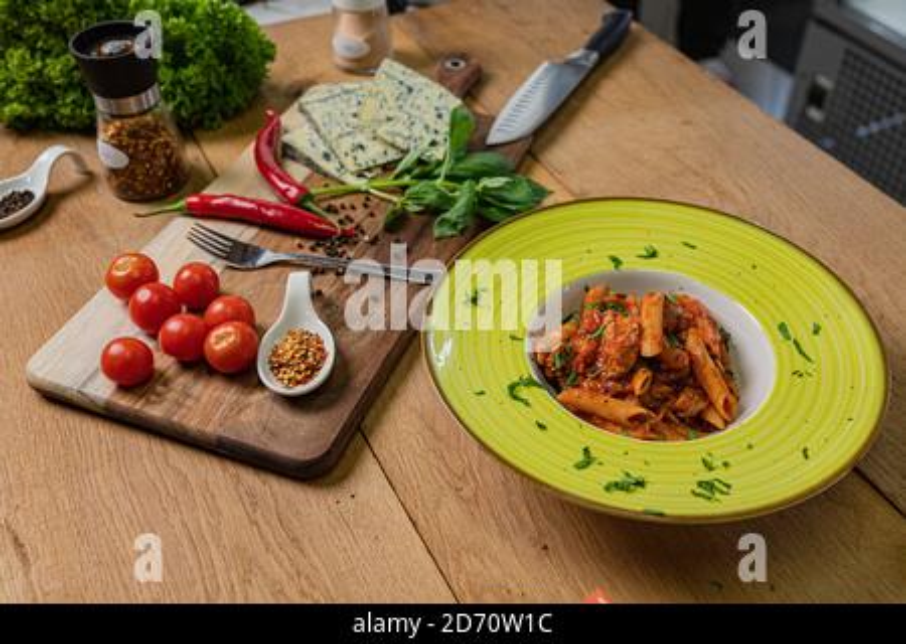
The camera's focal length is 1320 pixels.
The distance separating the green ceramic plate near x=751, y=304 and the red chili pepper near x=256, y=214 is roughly 36.2 cm.
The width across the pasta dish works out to 12.6 cm.
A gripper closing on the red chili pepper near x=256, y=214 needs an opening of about 1.6 cm.
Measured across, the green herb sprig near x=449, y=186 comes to 9.4 cm.
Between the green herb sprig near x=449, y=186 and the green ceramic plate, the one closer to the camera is the green ceramic plate.
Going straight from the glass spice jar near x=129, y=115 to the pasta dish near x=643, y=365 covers 42.2 cm.
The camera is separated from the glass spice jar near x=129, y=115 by 96.6 cm.
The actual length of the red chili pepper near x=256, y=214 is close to 15.8 cm.
